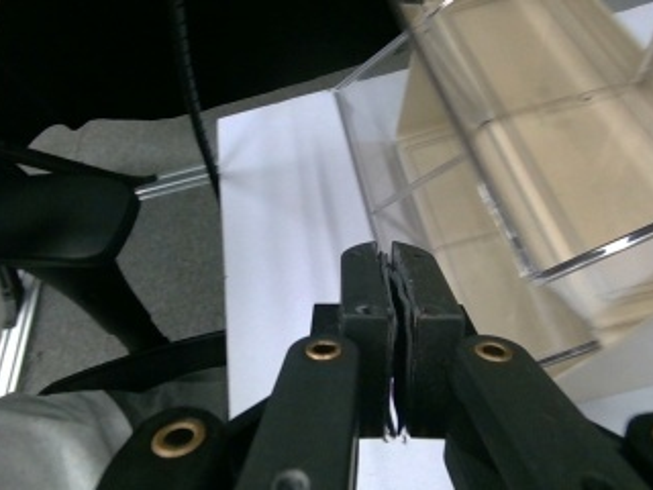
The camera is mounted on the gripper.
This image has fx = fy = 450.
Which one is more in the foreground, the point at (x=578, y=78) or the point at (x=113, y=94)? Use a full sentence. Of the point at (x=578, y=78) and the point at (x=113, y=94), the camera is closer to the point at (x=578, y=78).
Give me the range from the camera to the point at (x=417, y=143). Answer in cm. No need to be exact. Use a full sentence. The photo places the point at (x=417, y=143) at a depth of 42 cm.
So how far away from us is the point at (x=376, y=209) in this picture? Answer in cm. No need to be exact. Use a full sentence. The photo places the point at (x=376, y=209) at a depth of 29 cm.
